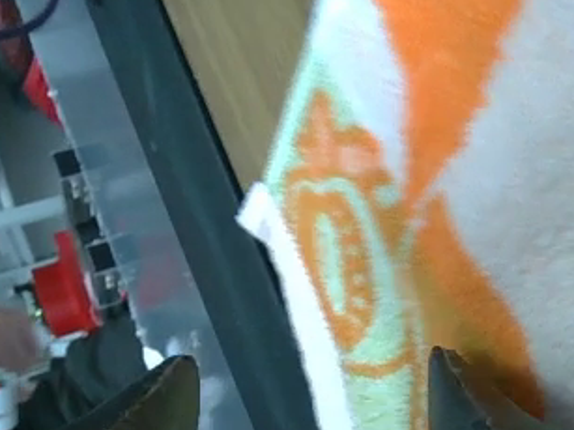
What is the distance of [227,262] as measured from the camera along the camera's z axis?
1.126 feet

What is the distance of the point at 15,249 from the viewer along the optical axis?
2.020m

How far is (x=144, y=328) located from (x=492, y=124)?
2.177ft

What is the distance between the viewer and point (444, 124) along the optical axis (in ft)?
0.438

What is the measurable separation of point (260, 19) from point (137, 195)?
1.084 ft

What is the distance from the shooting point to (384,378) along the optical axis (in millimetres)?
178

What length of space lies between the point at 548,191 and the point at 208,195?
23.5 centimetres

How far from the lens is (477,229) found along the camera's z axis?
0.133m

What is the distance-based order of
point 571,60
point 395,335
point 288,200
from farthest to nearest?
point 288,200, point 395,335, point 571,60

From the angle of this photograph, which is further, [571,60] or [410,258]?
[410,258]

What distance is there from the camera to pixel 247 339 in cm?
34.8

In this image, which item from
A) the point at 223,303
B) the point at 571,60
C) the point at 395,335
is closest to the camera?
the point at 571,60

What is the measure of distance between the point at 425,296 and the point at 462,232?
0.023 m

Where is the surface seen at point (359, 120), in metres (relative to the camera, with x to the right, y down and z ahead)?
(0.016, -0.020, 0.161)

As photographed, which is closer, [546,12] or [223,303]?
[546,12]

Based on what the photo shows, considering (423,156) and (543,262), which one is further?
(423,156)

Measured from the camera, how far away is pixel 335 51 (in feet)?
0.532

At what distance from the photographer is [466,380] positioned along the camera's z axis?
0.389 ft

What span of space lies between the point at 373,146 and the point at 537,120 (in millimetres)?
51

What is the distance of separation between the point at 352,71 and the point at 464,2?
0.041m

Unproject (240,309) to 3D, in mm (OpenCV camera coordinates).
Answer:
(-21, 44, 346)

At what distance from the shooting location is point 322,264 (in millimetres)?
193

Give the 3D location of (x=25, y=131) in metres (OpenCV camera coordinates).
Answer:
(-0.747, -0.235, 2.195)
